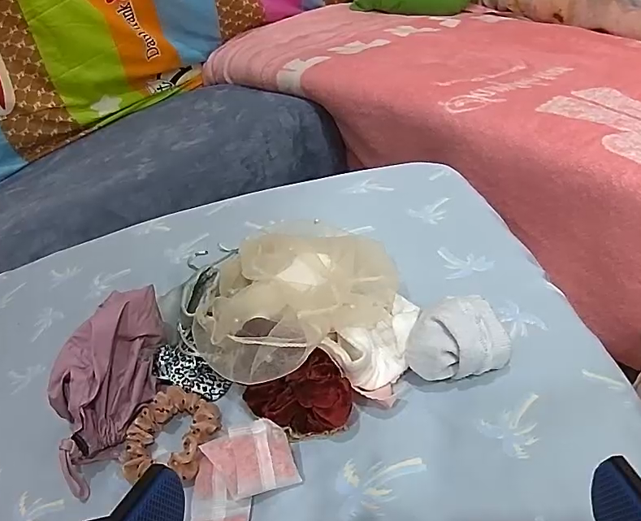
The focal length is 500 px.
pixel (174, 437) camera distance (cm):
31.9
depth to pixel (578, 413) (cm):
27.5
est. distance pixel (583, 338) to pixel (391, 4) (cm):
111.8
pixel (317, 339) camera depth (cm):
28.2
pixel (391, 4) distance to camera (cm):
117.5
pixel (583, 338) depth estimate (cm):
32.6
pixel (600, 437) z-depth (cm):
25.6
